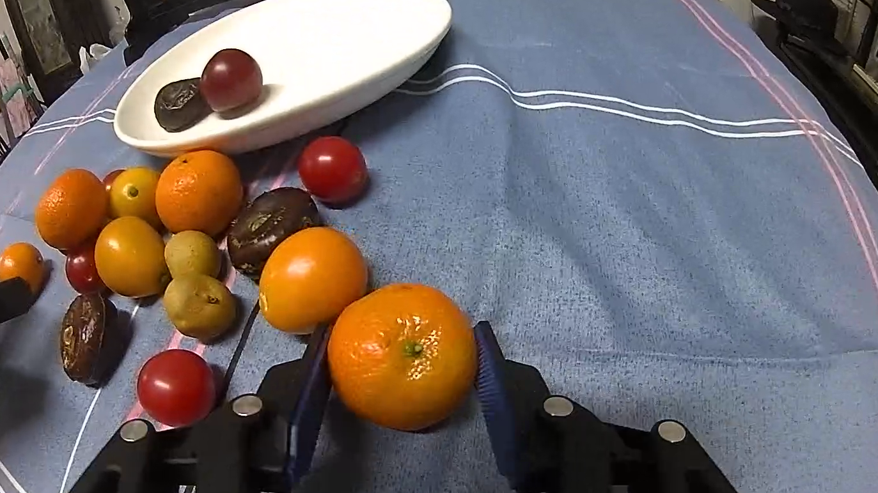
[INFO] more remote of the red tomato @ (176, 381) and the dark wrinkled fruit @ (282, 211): dark wrinkled fruit
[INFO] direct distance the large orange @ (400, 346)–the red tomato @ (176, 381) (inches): 3
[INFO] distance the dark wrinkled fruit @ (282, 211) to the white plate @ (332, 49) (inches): 7
